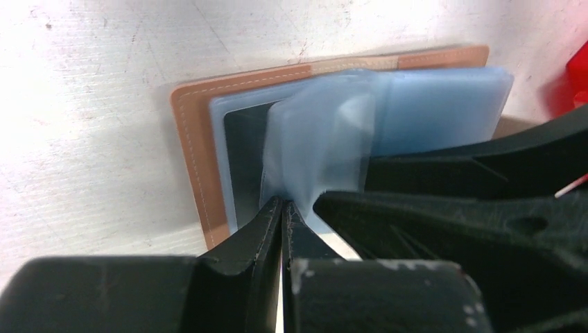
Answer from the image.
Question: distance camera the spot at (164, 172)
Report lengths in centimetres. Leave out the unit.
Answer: 13

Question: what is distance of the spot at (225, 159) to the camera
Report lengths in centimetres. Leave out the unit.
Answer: 13

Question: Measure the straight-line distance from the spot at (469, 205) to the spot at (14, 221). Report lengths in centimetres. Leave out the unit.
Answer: 17

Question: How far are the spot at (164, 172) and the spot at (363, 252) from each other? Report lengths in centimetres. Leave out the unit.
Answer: 9

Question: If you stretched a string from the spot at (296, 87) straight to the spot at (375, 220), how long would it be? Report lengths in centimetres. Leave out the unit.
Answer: 6

